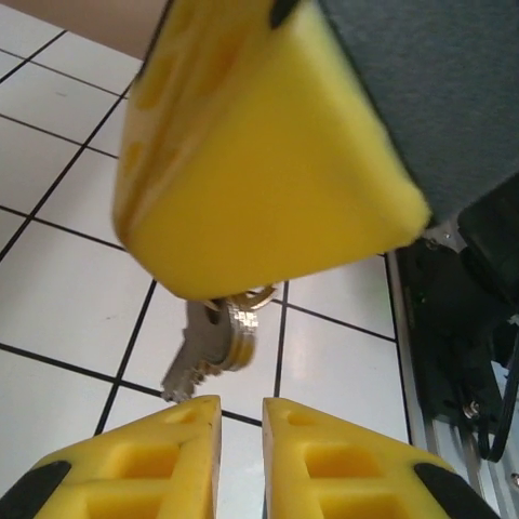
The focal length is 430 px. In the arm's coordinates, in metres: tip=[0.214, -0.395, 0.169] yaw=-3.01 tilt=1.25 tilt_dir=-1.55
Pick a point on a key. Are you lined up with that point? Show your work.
Key: pixel (208, 353)
Going straight down, the gripper lands at: (242, 417)
Error right in the image ≈ -0.014 m
Error up in the image ≈ 0.000 m
Image right, in the arm's axes = (cos(yaw), sin(yaw)) = (cos(-3.01), sin(-3.01)) = (-0.991, -0.131)
Image up, in the arm's axes = (-sin(yaw), cos(yaw)) = (0.131, -0.991)
Move = error right × image right + error up × image up = -0.014 × (-0.991, -0.131) + 0.000 × (0.131, -0.991) = (0.014, 0.002) m
Goal = tip + move = (0.214, -0.395) + (0.014, 0.002) = (0.228, -0.393) m
Distance to move = √(0.014² + 0.002²) = 0.014 m
Lined up (within 0.02 m)? 0.014 < 0.02, so yes
